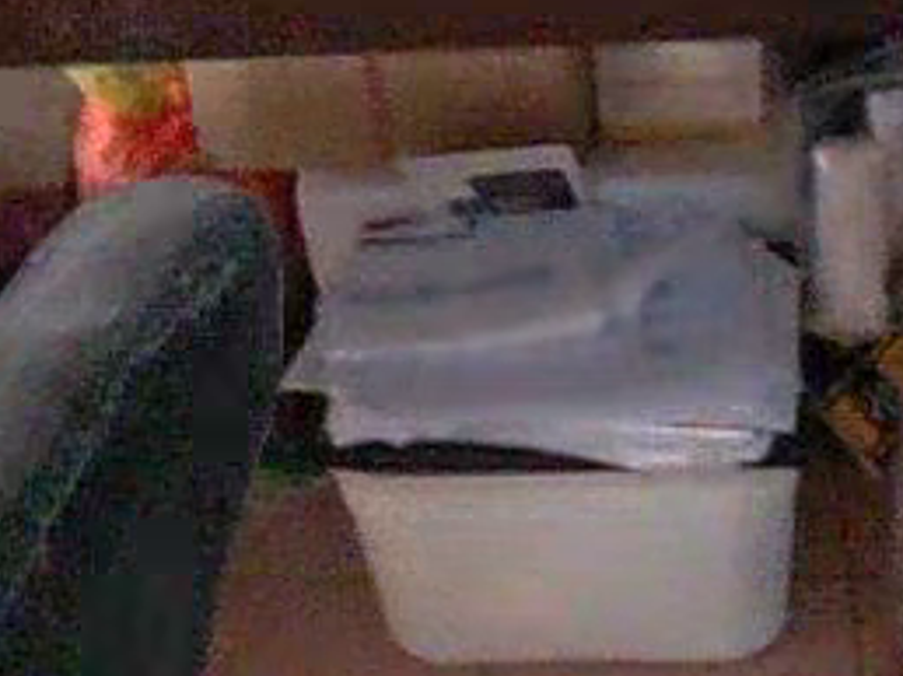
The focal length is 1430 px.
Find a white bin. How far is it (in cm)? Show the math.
Pixel: (568, 555)
Edges: (370, 568), (793, 565)
Size in pixels = √((793 - 370)² + (568 - 565)²) = 423 px
Physical size ≈ 28.9 cm
Depth = focal length × physical size / size in pixels = 1430 × 28.9 / 423 = 97.7 cm
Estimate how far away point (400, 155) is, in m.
1.015
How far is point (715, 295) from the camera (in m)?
0.940
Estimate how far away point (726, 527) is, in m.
0.927
